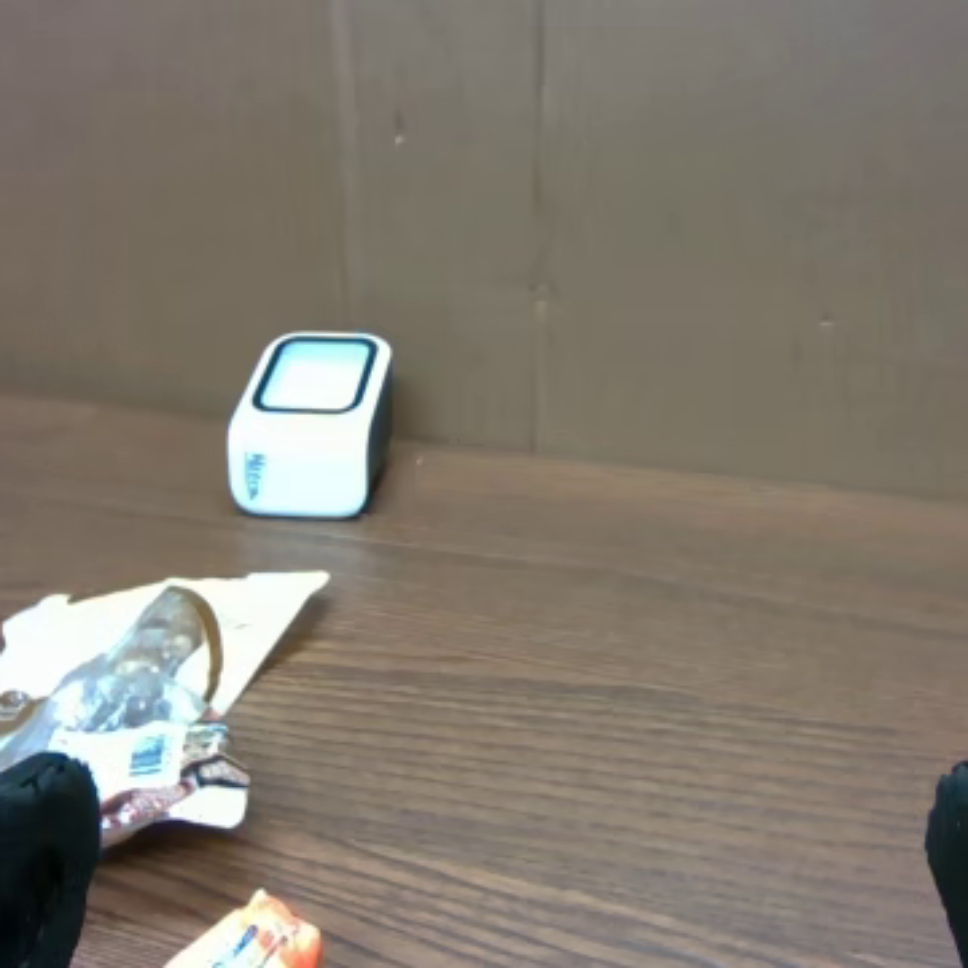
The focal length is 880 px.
If the barcode at pixel (x=154, y=748) were pushed to the left in the image, would it end up nearer the photo's centre?

no

In the camera image, does the barcode at pixel (x=154, y=748) fail to be on the gripper's left?

no

Is the orange packet at pixel (x=267, y=926) neither right of the centre nor in the exact middle of the photo?

yes

Say someone nudges the orange packet at pixel (x=267, y=926) straight toward the middle of the picture. Would it slide right or left?

right

